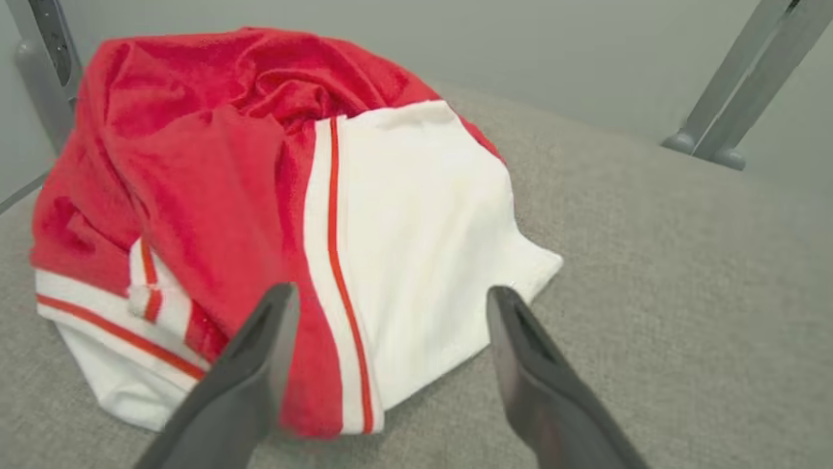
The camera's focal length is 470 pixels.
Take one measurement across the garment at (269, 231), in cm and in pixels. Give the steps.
Actual span: about 19.9 cm
Opposite edges: (32, 220), (534, 244)
Span in the image = sqrt((534 - 32)^2 + (244 - 220)^2) = 503 px
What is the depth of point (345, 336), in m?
0.146
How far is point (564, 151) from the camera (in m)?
0.284
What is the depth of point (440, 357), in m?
0.166
